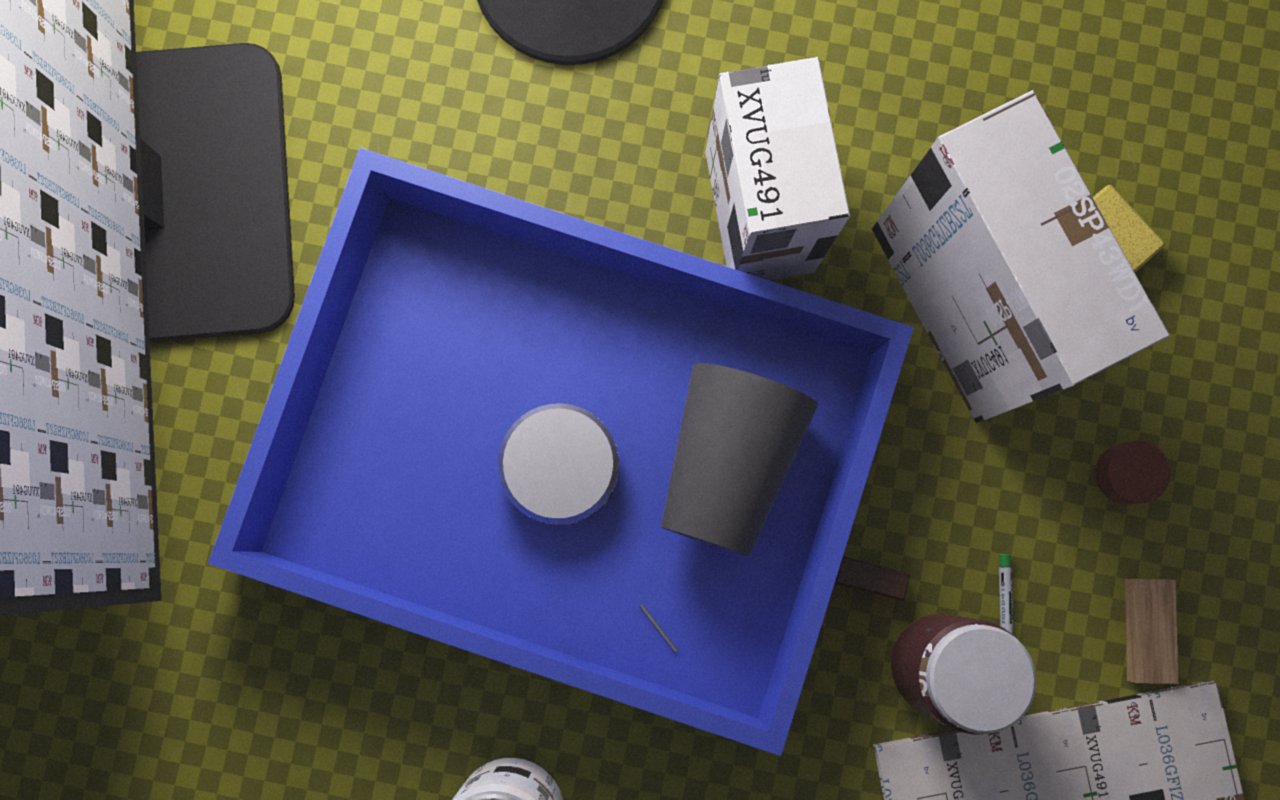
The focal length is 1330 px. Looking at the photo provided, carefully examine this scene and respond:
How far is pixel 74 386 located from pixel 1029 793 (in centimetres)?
68.3

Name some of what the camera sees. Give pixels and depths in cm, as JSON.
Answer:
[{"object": "jar", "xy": [964, 673], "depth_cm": 83.7}, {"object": "cup", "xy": [733, 455], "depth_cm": 88.5}]

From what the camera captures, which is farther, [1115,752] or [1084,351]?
[1115,752]

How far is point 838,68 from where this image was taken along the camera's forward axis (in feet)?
3.306

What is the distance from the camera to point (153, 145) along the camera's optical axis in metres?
0.988

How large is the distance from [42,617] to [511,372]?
37.9 cm

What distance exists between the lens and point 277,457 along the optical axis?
922 millimetres

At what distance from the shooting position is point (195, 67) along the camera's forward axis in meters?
0.995

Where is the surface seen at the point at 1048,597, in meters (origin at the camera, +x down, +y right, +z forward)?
(0.142, 0.295, 0.962)

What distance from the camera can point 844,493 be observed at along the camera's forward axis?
0.895 meters

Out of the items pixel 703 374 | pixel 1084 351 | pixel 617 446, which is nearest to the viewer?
pixel 1084 351

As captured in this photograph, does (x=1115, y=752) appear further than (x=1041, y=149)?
Yes

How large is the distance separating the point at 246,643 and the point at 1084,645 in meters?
0.601

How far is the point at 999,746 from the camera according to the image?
0.938 metres

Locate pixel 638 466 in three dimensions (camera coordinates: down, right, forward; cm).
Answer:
(4.8, -0.1, 96.9)

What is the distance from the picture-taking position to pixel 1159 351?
0.984 m

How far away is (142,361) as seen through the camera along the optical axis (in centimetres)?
88.2

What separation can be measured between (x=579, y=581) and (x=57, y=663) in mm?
377
